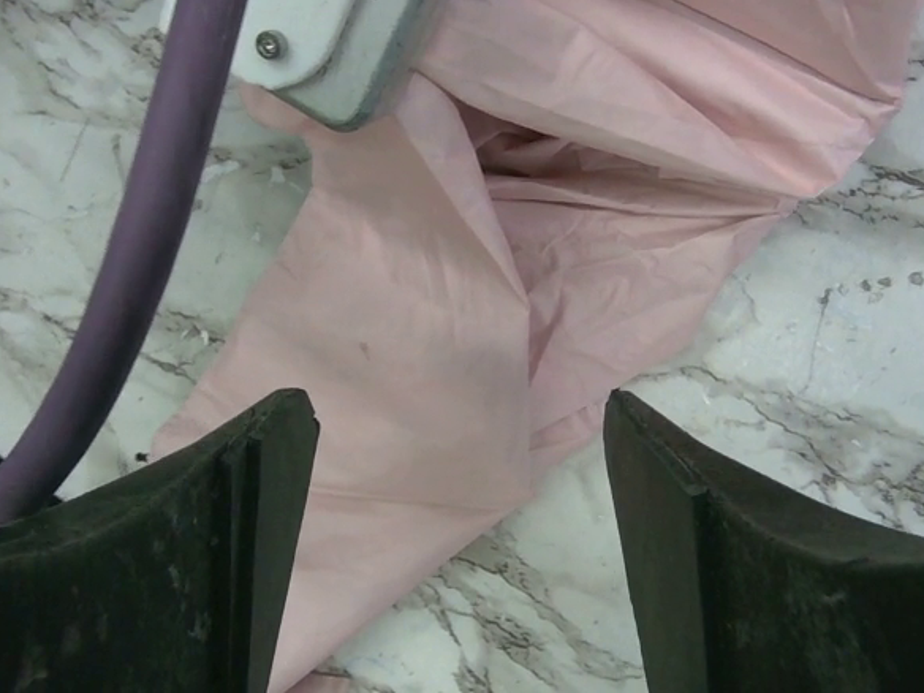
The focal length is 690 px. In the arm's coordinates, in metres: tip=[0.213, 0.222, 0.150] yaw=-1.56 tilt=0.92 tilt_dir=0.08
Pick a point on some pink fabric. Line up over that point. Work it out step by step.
Pink fabric: pixel (655, 87)
Spot straight below the gripper: (488, 386)
Offset right in the picture ≈ 0.049 m
Offset up in the picture ≈ 0.079 m
Picture right, in the arm's axes = (cos(yaw), sin(yaw)) = (cos(-1.56), sin(-1.56)) = (0.011, -1.000)
Picture up, in the arm's axes = (-sin(yaw), cos(yaw)) = (1.000, 0.011)
Move = offset right · picture right + offset up · picture up = 0.049 · (0.011, -1.000) + 0.079 · (1.000, 0.011) = (0.080, -0.048) m
Goal = tip + move = (0.213, 0.222) + (0.080, -0.048) = (0.293, 0.174) m
Length of the move = √(0.080² + (-0.048)²) = 0.093 m
Lined up already (within 0.02 m)? 0.093 ≥ 0.02, so no
